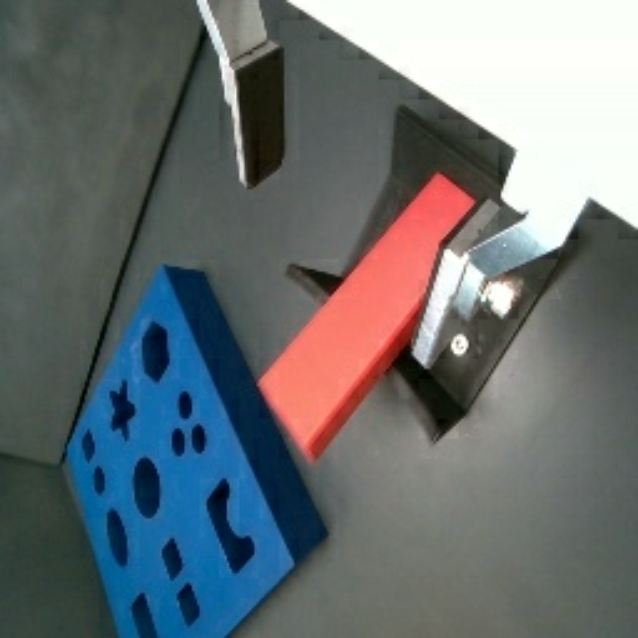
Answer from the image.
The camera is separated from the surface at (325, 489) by 32.3 centimetres.
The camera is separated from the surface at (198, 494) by 33.0 centimetres.
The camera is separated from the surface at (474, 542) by 26.0 centimetres.
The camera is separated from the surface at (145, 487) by 38.8 centimetres.
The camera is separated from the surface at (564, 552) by 23.3 centimetres.
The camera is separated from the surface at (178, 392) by 34.6 centimetres.
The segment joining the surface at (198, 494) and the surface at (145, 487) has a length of 9.2 centimetres.
